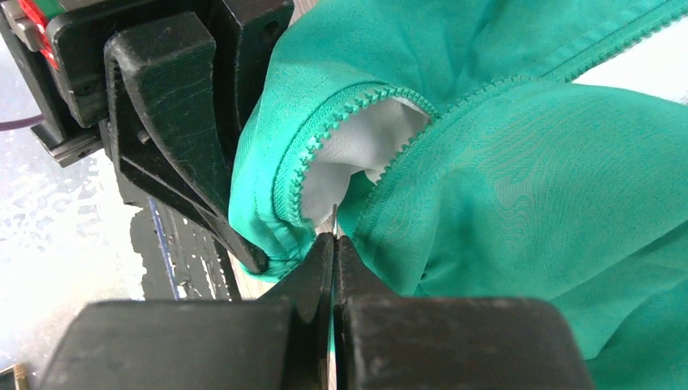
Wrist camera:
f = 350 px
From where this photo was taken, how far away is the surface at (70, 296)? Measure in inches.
15.5 in

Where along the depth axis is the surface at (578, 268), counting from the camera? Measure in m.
0.113 m

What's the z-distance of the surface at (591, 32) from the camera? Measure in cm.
14.9 cm

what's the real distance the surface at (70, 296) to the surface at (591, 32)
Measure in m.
0.515 m

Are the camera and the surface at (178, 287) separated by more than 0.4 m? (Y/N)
N

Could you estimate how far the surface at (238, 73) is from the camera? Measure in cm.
10.4 cm

